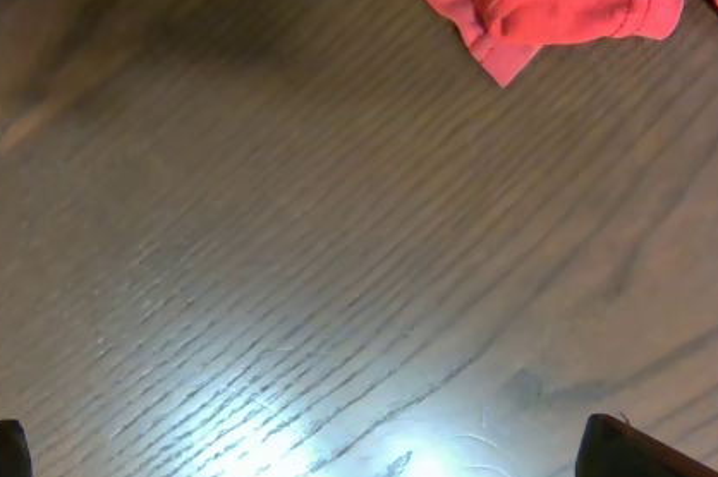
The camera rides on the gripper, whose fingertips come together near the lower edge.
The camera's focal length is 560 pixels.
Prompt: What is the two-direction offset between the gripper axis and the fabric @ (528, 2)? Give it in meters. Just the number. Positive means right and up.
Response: 0.08, 0.07

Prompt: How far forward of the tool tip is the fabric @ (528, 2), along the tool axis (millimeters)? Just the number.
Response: 132

